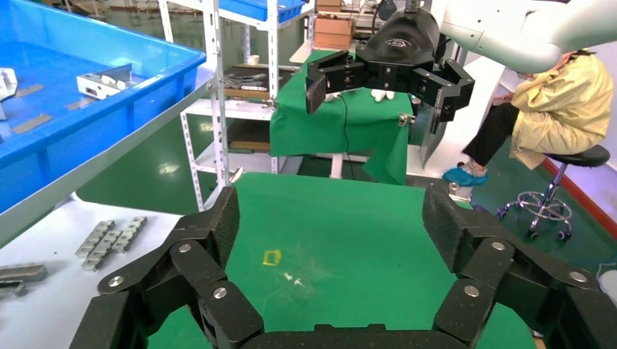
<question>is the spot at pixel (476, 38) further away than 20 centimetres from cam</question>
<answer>Yes.</answer>
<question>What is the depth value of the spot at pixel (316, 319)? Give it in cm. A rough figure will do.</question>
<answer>~45 centimetres.</answer>
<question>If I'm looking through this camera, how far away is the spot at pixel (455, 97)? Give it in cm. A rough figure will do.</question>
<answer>~27 centimetres.</answer>
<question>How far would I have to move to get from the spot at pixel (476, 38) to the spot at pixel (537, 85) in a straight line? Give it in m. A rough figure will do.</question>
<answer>~1.31 metres.</answer>
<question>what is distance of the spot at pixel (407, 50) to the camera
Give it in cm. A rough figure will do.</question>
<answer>~31 centimetres.</answer>
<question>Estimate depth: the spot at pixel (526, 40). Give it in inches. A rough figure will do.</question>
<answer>~18 inches.</answer>
